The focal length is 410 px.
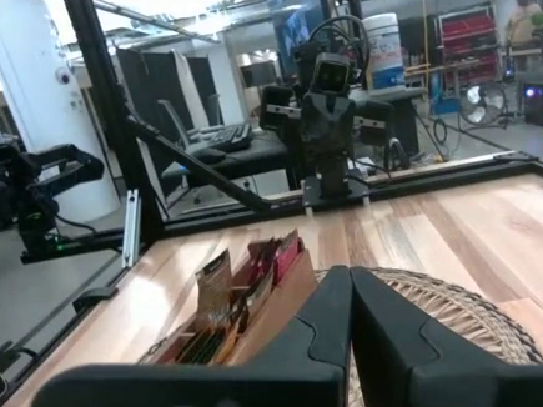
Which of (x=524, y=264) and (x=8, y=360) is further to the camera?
(x=8, y=360)

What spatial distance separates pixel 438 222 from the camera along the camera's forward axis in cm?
59.2

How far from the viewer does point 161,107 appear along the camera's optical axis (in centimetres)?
383.5

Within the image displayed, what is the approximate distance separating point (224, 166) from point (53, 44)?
13.348ft

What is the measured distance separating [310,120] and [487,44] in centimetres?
466.3

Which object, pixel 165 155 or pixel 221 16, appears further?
pixel 221 16

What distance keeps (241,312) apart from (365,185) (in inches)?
18.03

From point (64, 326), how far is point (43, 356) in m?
0.07

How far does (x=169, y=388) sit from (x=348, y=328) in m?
0.04

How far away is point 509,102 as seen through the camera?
437.0cm

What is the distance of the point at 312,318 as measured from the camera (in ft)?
0.24

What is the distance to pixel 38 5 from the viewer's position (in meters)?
4.17

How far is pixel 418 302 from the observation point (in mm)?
409

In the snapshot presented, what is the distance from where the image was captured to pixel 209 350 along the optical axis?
0.34 metres

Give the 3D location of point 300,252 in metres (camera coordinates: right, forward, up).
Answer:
(0.033, 0.455, -0.056)

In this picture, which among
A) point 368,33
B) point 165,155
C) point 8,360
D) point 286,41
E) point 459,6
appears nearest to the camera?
point 8,360

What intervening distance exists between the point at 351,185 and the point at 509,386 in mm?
749

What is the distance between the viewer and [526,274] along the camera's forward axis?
0.41 m

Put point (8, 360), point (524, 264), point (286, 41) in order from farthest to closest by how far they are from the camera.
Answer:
point (286, 41) → point (8, 360) → point (524, 264)

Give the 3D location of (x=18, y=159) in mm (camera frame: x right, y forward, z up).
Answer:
(-475, 806, 83)

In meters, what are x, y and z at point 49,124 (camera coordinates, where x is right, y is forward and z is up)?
(-2.227, 4.290, 0.799)

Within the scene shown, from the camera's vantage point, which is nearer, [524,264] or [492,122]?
[524,264]

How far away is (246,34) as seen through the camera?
4800mm
